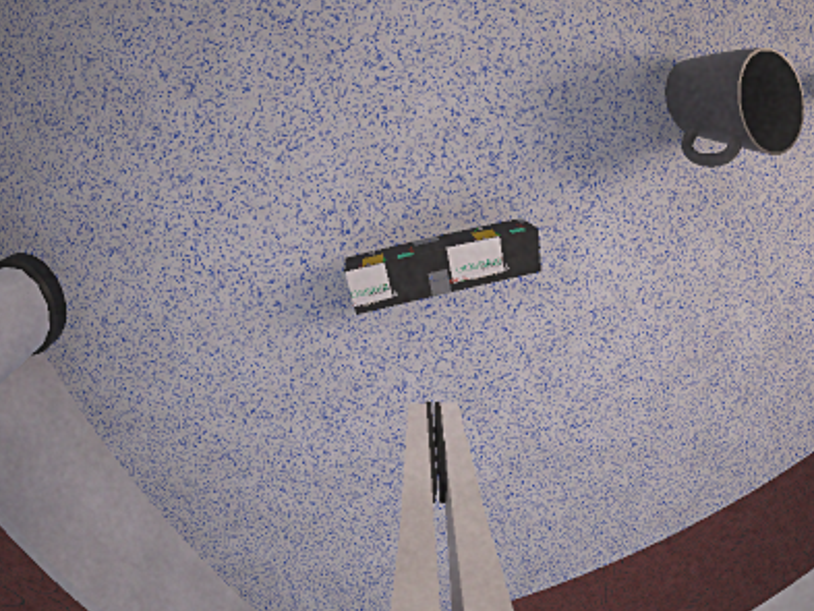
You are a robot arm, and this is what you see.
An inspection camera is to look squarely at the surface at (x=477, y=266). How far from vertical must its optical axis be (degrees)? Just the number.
0

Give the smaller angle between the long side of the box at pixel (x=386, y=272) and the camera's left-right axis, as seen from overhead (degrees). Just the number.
12

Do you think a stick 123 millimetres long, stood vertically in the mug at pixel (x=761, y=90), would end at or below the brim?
no

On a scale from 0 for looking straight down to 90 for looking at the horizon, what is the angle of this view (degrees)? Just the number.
23

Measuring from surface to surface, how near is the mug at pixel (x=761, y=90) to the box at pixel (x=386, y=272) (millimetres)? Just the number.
135

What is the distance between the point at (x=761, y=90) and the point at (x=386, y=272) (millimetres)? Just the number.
331

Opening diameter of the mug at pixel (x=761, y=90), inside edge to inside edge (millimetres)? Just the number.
73

